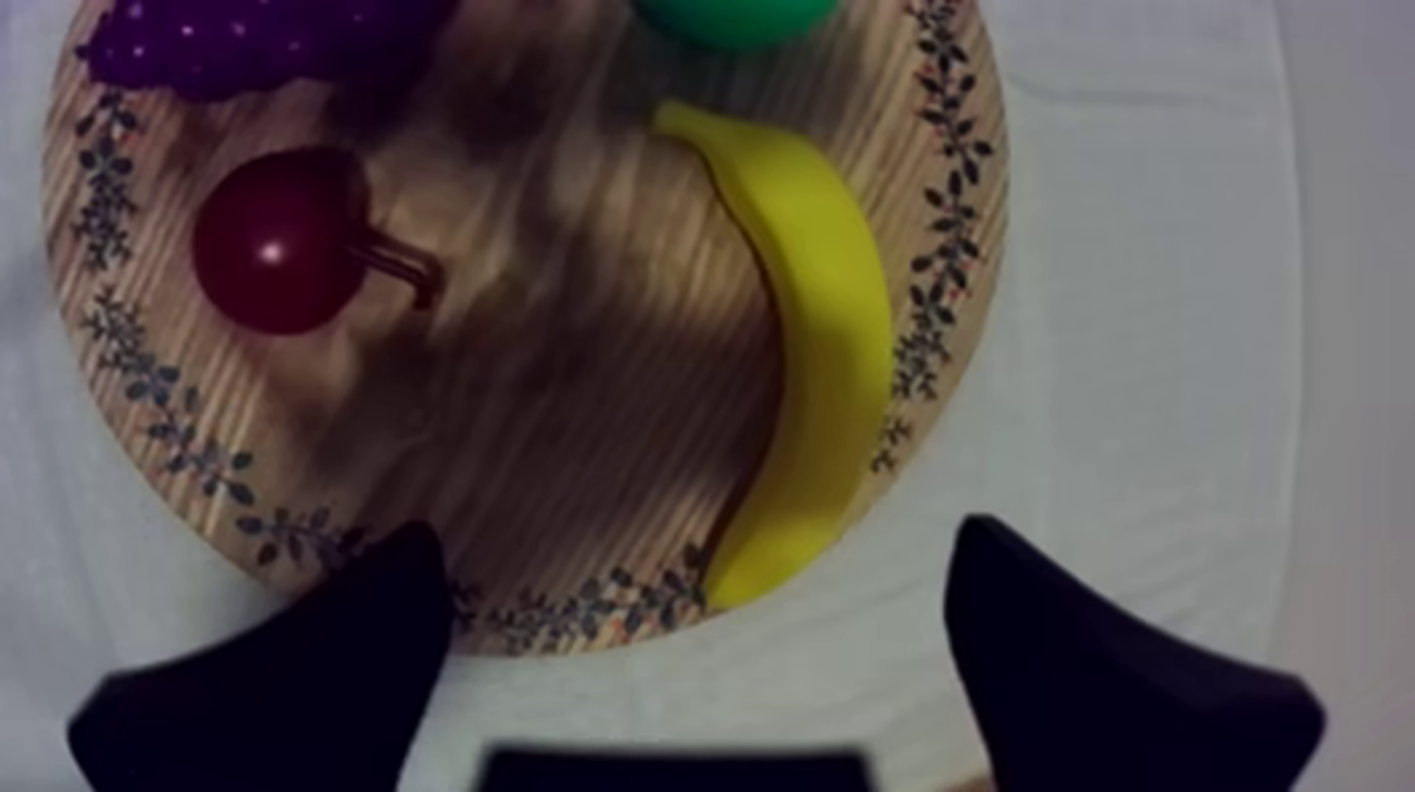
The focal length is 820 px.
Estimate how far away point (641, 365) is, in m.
0.24
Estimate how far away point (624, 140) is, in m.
0.23
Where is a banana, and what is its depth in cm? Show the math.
Pixel: (784, 188)
Edges: (762, 127), (809, 563)
Apparent span = sqrt((809 - 762)**2 + (563 - 127)**2) = 439 px
Physical span ~ 12.4 cm
Distance = focal length * physical span / apparent span = 820 * 12.4 / 439 = 23.2 cm
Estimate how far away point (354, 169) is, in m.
0.20
